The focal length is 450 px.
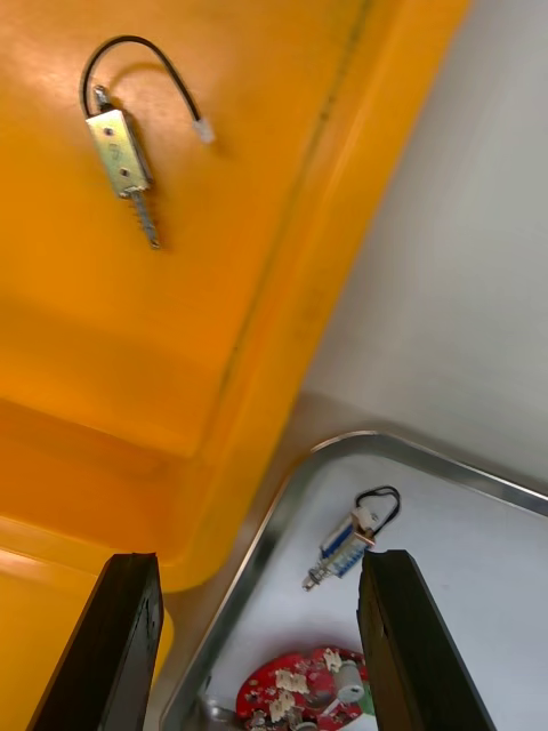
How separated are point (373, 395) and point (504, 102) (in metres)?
0.137

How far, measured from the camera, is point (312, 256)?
13.9 centimetres

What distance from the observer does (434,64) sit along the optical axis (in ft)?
0.422

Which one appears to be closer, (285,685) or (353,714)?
(285,685)

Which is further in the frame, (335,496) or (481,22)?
(335,496)

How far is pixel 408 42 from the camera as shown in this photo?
0.420 ft

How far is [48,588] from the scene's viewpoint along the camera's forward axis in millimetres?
264

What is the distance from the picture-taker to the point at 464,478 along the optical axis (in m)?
0.205

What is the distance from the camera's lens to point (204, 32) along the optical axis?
17.1 cm

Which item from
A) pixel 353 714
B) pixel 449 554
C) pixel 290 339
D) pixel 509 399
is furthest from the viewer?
pixel 353 714

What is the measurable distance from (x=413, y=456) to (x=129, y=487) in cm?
12.9

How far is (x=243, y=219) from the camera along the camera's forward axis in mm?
194

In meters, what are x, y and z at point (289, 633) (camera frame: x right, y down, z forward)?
(0.016, 0.170, 0.271)

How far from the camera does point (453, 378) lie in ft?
0.722

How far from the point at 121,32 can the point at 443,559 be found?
0.298 m

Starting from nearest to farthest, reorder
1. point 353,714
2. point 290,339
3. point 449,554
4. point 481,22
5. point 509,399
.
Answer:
point 290,339 → point 481,22 → point 509,399 → point 449,554 → point 353,714

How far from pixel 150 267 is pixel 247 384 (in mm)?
78

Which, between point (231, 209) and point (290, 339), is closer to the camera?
point (290, 339)

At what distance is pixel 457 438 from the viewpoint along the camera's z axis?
0.757 ft

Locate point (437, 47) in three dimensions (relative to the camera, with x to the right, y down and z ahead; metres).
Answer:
(0.050, -0.089, 0.128)

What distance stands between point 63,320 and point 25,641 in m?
0.215

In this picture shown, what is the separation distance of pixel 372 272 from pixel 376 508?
0.127 meters

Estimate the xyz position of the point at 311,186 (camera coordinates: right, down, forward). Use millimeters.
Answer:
(20, -71, 188)
